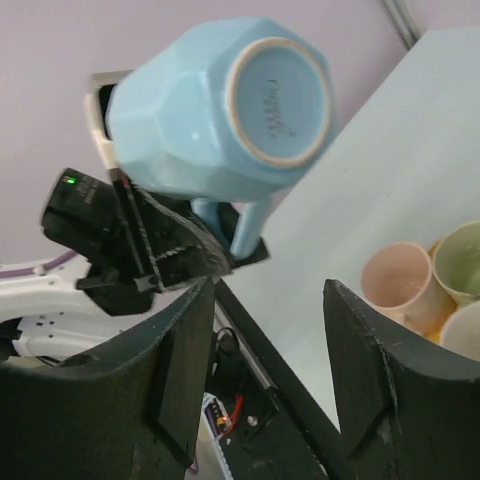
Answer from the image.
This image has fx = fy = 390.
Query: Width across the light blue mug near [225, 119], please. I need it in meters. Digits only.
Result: 0.08
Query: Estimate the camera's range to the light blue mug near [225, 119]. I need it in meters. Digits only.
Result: 0.14
